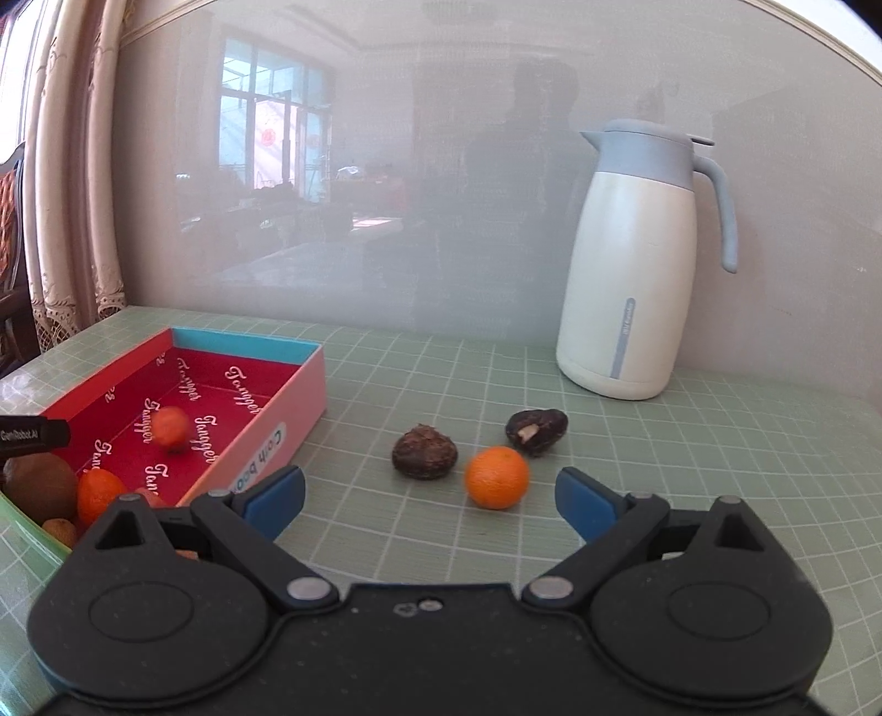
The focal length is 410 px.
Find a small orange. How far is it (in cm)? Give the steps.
Location: (496, 476)
Opposite edges: (463, 478), (529, 478)
Size in the image = 529 - 463 = 66 px
Physical size ≈ 3.8 cm
Distance from the camera = focal length * physical size / size in the image = 410 * 3.8 / 66 = 23.6 cm
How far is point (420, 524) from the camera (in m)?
0.22
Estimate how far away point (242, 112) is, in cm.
42.8
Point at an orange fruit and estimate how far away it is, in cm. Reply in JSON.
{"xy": [169, 427], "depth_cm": 24.3}
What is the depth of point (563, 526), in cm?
22.1
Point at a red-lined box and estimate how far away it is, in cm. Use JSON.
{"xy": [309, 385], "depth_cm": 28.1}
